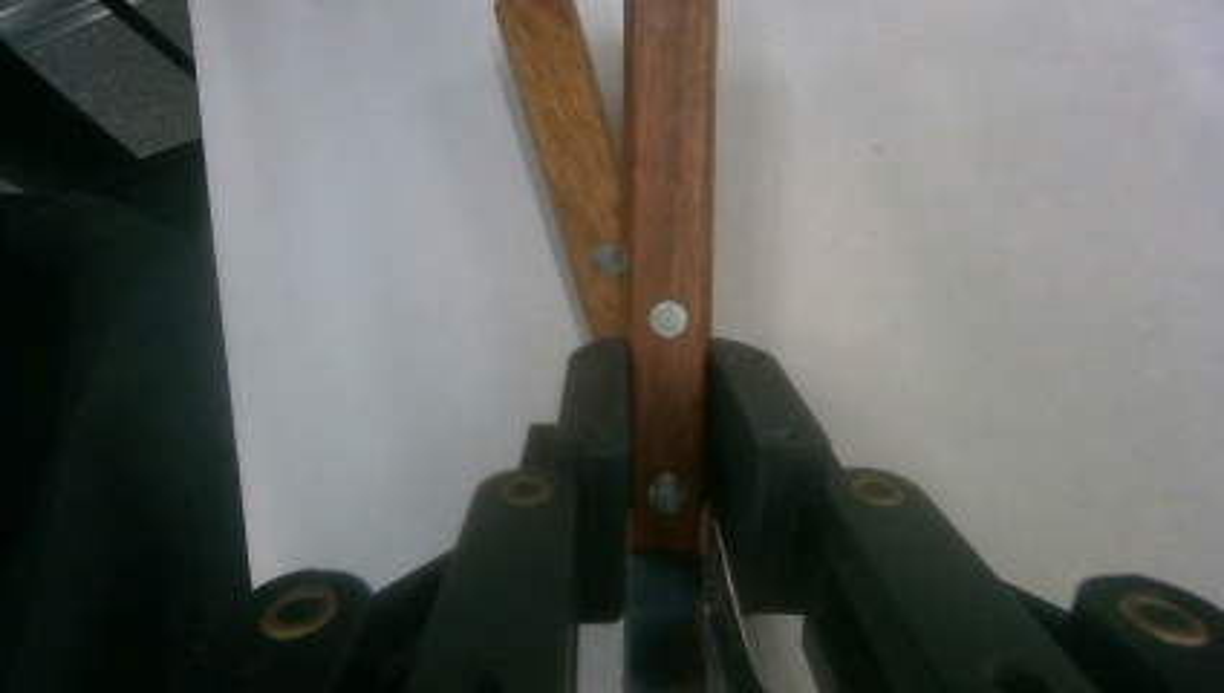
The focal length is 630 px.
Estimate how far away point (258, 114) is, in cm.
15.0
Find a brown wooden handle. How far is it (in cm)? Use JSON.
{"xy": [659, 451], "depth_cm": 8.3}
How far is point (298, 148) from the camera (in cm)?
14.6
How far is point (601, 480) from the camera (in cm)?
6.9
